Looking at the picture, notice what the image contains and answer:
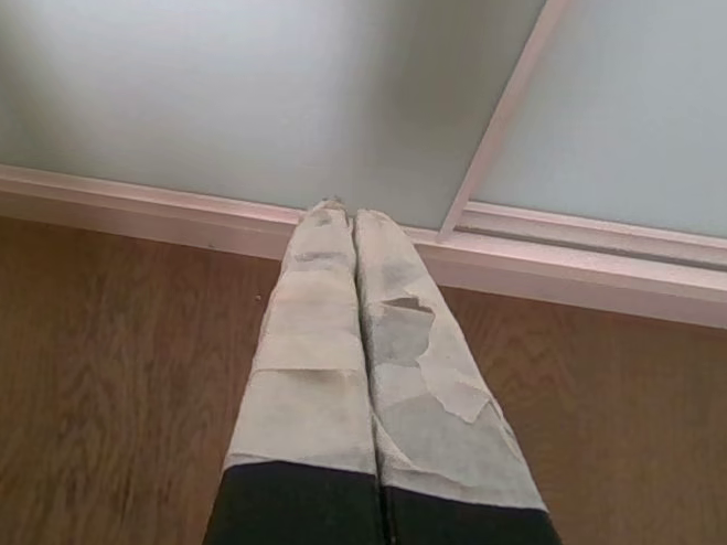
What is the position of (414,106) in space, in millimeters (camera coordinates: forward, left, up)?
(567, -38, 132)

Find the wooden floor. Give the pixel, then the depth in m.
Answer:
(13, 395), 0.646 m

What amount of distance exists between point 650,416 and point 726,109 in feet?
1.042

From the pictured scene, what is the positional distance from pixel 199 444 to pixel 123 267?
0.201 meters

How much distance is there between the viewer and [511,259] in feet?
2.419

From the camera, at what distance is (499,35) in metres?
0.494

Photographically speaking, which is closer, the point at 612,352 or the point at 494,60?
the point at 494,60

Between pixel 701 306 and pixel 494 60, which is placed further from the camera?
pixel 701 306

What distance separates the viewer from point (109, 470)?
63.3 centimetres

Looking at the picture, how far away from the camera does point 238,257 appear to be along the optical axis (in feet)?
2.407

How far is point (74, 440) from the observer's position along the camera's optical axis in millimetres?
638

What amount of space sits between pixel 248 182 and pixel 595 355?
39.3 cm

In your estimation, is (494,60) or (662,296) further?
(662,296)

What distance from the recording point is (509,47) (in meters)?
0.504

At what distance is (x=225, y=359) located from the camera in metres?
0.689

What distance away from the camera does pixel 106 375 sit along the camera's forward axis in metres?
0.666

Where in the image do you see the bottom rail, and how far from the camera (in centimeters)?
(674, 274), 75.5 centimeters

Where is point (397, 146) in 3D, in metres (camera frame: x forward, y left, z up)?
(0.616, -0.027, 0.109)

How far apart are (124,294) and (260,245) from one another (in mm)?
149
